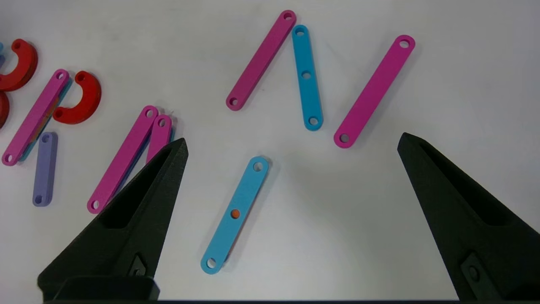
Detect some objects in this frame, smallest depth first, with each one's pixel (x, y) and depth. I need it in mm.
1. purple plastic bar: [350, 128]; 258 mm
2. purple plastic bar: [160, 136]; 288 mm
3. purple plastic bar: [107, 186]; 289 mm
4. purple plastic bar: [247, 81]; 289 mm
5. purple plastic bar: [44, 178]; 308 mm
6. red curved plastic piece: [90, 101]; 316 mm
7. purple plastic bar: [36, 118]; 323 mm
8. red curved plastic piece: [4, 107]; 337 mm
9. red curved plastic piece: [27, 55]; 343 mm

